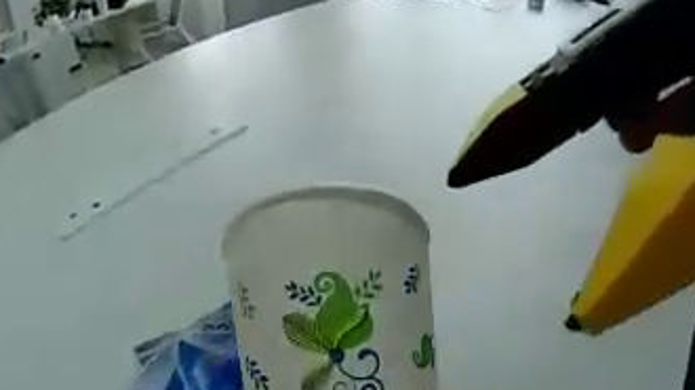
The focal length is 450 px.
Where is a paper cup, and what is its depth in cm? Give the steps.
Pixel: (325, 262)
Edges: (241, 351), (433, 325)
Span in the image = sqrt((433 - 241)^2 + (351 - 325)^2) = 194 px
Physical span: about 5.2 cm
Depth = focal length * physical span / span in the image = 450 * 5.2 / 194 = 12.1 cm
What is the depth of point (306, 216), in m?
0.114
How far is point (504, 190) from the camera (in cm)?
42.1
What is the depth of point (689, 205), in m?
0.064
